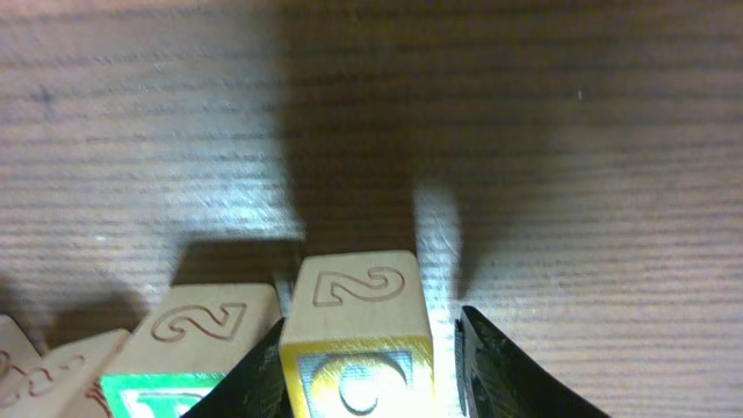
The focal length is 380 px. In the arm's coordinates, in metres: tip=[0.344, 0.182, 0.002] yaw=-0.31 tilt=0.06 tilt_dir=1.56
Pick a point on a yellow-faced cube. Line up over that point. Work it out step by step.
Yellow-faced cube: at (356, 347)
Going straight down, the gripper lands at: (367, 345)
Gap right in the image: about -0.001 m
Gap up in the image: about 0.016 m
Image right, in the arm's axes = (cos(yaw), sin(yaw)) = (cos(-0.31), sin(-0.31)) = (0.952, -0.305)
Image up, in the arm's axes = (-sin(yaw), cos(yaw)) = (0.305, 0.952)
Move = gap right * image right + gap up * image up = -0.001 * (0.952, -0.305) + 0.016 * (0.305, 0.952) = (0.004, 0.016) m
Target = tip + move = (0.344, 0.182) + (0.004, 0.016) = (0.348, 0.198) m
Distance to move = sqrt(0.004^2 + 0.016^2) = 0.016 m
Lined up already (within 0.02 m)? 0.016 < 0.02, so yes
